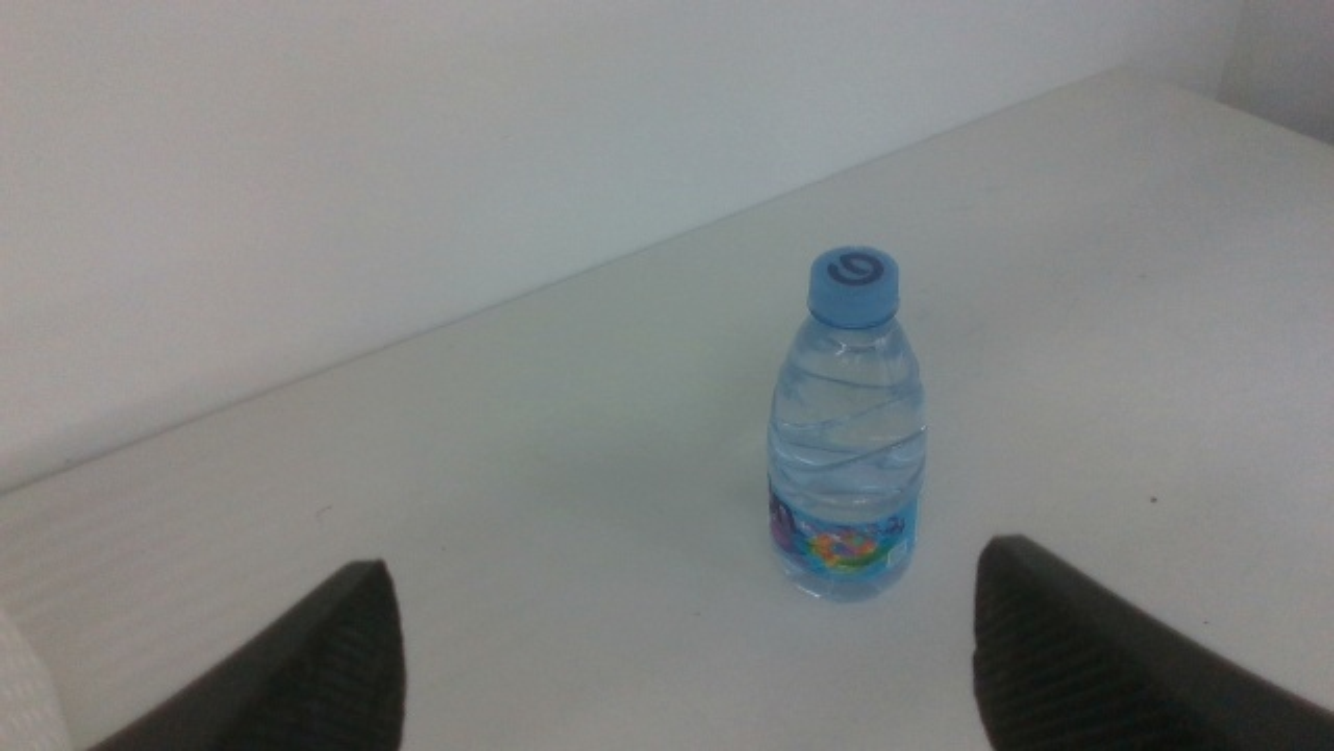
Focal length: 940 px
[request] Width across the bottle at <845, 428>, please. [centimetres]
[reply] Roughly 5.9 centimeters.
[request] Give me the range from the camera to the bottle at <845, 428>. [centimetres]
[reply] Roughly 34.2 centimeters.
